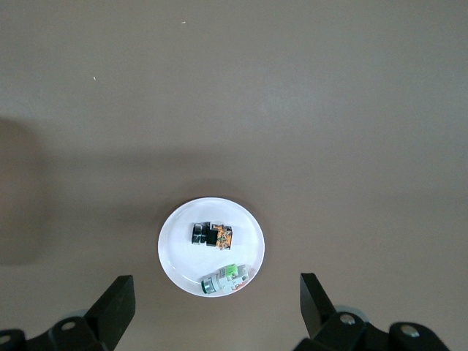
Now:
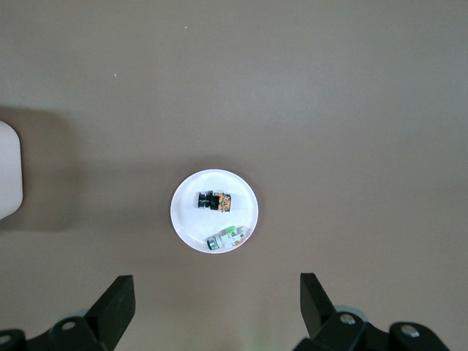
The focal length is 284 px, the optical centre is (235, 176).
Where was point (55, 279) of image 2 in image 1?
[15, 323]
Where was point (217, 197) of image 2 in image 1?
[215, 232]
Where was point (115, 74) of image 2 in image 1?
[94, 78]
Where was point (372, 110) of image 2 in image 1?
[406, 131]
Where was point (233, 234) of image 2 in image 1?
[233, 276]
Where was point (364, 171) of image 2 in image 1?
[393, 203]
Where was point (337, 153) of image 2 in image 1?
[362, 181]
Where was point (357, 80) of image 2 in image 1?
[389, 94]
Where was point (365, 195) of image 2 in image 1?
[393, 231]
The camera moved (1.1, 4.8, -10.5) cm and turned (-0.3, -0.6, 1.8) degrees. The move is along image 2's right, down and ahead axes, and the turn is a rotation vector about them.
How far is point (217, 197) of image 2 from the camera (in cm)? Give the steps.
Match in image 1: (215, 232)
Lens distortion: small
Corrected for the turn = (215, 232) rotated by (0.3, 0.6, -1.8) degrees = (220, 231)
Parallax in y = 231 - 197 = 34 px
Pixels from centre = 231 - 176 = 55 px
Depth = (focal length × move down - pixels from centre × move ahead) / parallax = (284 × 4.8 - 55 × (-10.5)) / 34 = (1363.2 - (-577.5)) / 34 = 1940.7 / 34 = 57.1 cm
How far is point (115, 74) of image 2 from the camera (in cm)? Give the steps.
Match in image 1: (94, 78)
Lens distortion: small
Corrected for the turn = (94, 78) rotated by (0.3, 0.6, -1.8) degrees = (94, 81)
Parallax in x = 94 - 115 = -21 px
Pixels from centre = 94 - 235 = -141 px
Depth = (focal length × move right - pixels from centre × move ahead) / parallax = (284 × 1.1 - (-141) × (-10.5)) / (-21) = (312.4 - 1480.5) / (-21) = -1168.1 / (-21) = 55.6 cm
